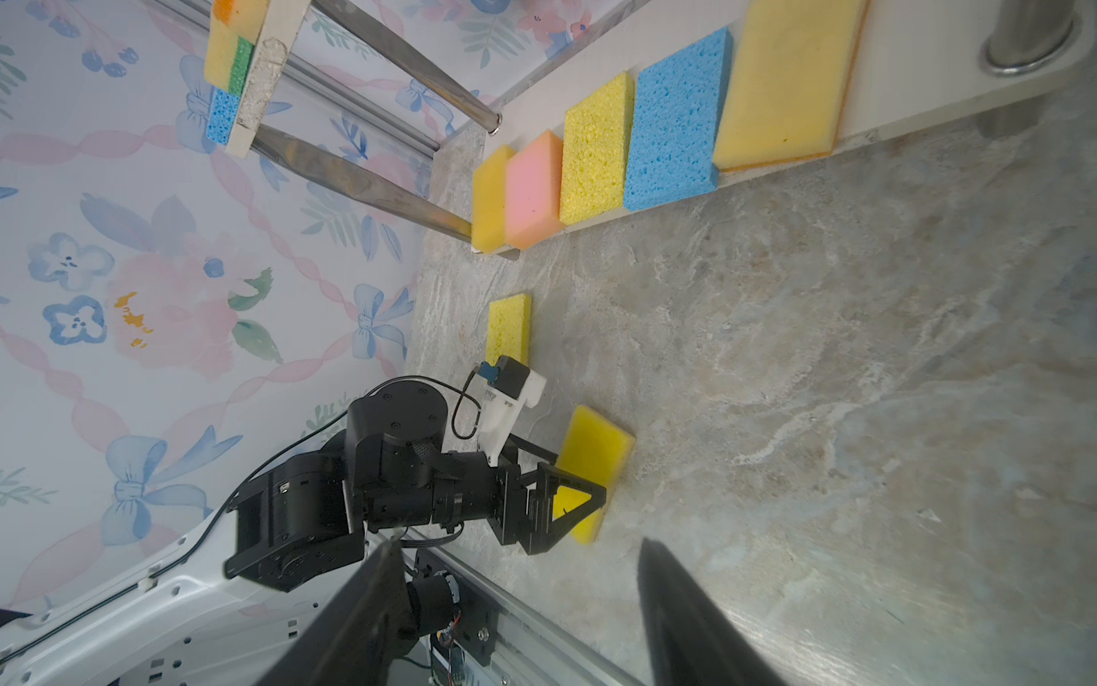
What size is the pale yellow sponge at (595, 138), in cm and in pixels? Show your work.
Actual size ≈ 12.7 cm
Endpoints: (587, 218), (602, 86)
Apparent size = √((602 − 587)² + (218 − 86)²) = 133 px
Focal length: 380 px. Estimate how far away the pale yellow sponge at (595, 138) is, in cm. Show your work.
Depth = focal length × actual size ÷ apparent size = 380 × 12.7 ÷ 133 = 36.3 cm
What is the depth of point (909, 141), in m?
0.269
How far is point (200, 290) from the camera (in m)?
0.605
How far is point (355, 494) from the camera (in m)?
0.277
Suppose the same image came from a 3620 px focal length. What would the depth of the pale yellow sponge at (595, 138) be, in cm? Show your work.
Depth = focal length × actual size ÷ apparent size = 3620 × 12.7 ÷ 133 = 345.7 cm
